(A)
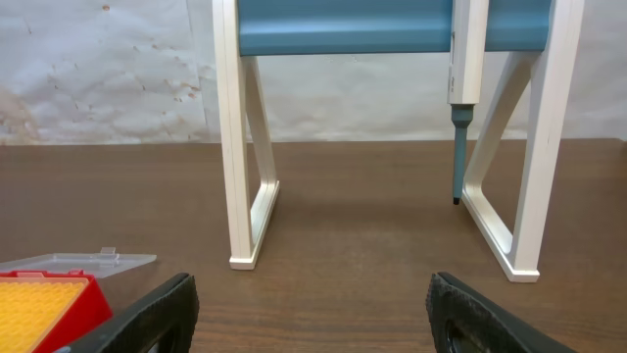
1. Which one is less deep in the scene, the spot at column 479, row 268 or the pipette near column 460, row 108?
pipette near column 460, row 108
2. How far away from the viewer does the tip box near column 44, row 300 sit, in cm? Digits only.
24.8
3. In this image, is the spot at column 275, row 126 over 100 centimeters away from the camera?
No.
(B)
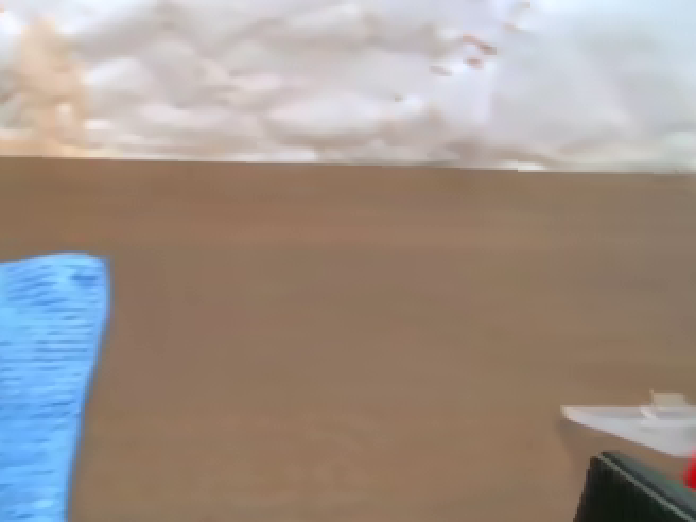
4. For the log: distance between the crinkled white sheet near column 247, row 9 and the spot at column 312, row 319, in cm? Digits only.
28.3
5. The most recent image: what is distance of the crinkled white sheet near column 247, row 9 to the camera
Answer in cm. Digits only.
55.7
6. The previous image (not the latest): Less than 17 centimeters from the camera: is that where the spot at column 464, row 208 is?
No.
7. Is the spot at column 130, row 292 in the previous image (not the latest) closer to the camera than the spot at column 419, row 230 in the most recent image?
Yes.
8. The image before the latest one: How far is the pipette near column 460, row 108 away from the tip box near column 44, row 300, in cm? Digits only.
36.3
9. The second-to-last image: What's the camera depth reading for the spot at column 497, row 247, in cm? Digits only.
34.4
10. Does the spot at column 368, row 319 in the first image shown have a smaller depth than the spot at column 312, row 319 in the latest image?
Yes.
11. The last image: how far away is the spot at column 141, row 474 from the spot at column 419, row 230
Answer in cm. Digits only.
30.6
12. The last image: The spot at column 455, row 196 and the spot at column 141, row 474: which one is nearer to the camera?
spot at column 141, row 474
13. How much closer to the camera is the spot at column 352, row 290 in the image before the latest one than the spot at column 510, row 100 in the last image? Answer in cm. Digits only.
32.5
